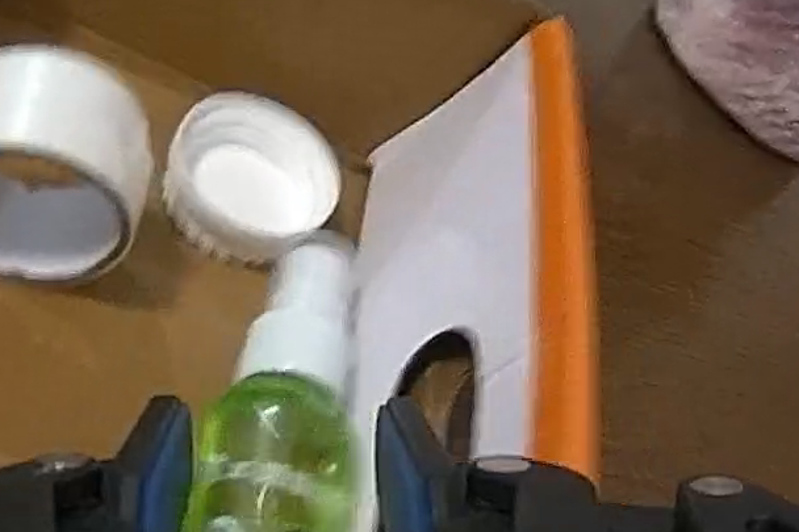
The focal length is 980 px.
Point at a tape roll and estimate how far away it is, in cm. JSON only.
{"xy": [47, 110], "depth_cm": 17.6}
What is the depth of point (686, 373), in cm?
28.3
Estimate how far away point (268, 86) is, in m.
0.25
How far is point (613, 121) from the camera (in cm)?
35.4
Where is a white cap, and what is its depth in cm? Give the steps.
Pixel: (252, 181)
Opposite edges: (169, 145), (330, 214)
Apparent size = √((330 − 169)² + (214 − 145)²) = 175 px
Actual size ≈ 4.0 cm
Distance from the camera = focal length × actual size / apparent size = 980 × 4.0 / 175 = 22.4 cm
